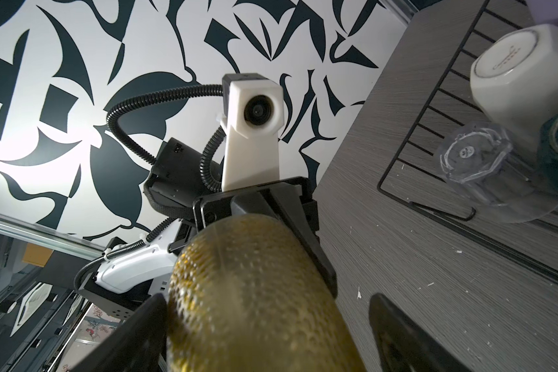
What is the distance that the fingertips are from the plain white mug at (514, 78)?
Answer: ~0.273 meters
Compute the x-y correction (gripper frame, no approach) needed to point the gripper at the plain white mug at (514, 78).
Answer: 0.215 meters right / 0.075 meters up
